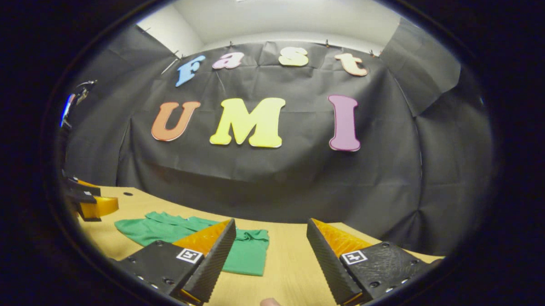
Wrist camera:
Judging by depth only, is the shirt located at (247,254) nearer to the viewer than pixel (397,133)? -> Yes.
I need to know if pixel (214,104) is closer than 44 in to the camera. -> Yes.
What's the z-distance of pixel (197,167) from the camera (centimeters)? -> 58.8 cm.
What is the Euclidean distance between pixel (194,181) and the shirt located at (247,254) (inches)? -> 17.7 in.
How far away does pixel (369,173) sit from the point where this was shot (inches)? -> 20.9 in.
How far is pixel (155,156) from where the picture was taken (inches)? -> 23.5 in.
